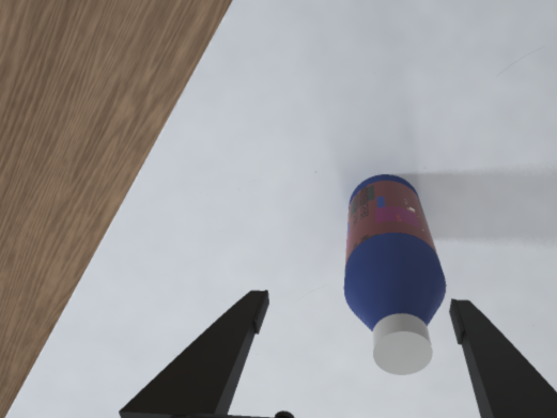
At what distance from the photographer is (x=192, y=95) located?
0.331 meters

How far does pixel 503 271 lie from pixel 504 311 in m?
0.050

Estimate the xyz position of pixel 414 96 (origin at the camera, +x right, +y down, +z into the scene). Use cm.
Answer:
(10.6, -8.8, 29.5)

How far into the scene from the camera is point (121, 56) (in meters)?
0.978

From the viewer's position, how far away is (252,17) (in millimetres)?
296

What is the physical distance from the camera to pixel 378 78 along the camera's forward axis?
0.295 meters

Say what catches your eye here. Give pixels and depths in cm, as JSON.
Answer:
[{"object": "bottle", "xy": [392, 272], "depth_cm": 21.3}]

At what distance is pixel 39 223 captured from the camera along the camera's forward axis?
1.235 m

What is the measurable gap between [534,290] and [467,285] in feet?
0.214

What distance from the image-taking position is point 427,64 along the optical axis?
0.284 metres

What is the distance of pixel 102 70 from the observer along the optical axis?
39.45 inches

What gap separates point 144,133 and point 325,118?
2.705 feet

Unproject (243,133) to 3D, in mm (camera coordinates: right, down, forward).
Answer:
(-26, -62, 336)

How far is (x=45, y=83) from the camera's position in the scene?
1045 millimetres
